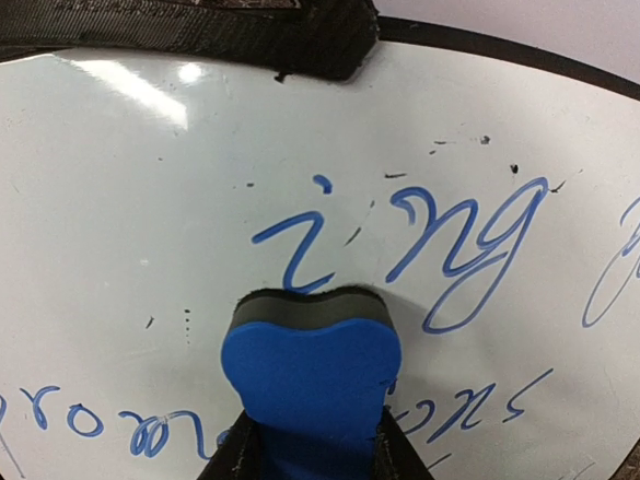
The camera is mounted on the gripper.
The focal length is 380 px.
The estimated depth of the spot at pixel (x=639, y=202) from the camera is 10cm.
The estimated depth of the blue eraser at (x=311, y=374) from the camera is 8cm.
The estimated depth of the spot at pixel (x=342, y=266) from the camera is 9cm.
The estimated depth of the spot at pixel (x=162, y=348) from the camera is 9cm.
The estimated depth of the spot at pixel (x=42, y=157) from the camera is 7cm.
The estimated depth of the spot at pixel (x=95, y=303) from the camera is 8cm.
